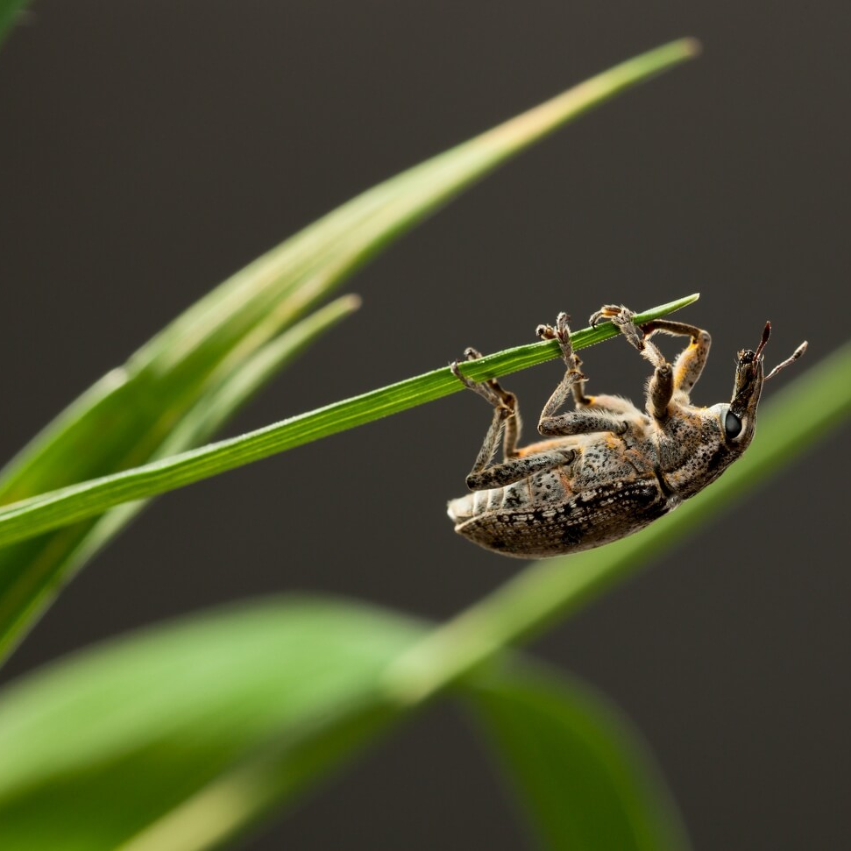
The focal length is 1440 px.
### How distant is the blurred grass blade at (x=787, y=425) from the insect at (x=606, y=448), in centimetres?
0.8 centimetres

### Estimate the camera's range to the insect at (x=606, y=448). (Unit: centimetres)
6.1 centimetres

### How far is the blurred grass blade at (x=787, y=425) from where the picture was taken, in centimetres?
5.6 centimetres

### What depth would a depth sensor at the camera report for the spot at (x=723, y=442), in centimetres?
6.0 centimetres

### Find the distance between the spot at (x=723, y=442) and the spot at (x=668, y=402). (Unit: centimetres)
0.3 centimetres

### How far from the spot at (x=315, y=659) is the spot at (x=151, y=727), in centimetres?
0.7 centimetres

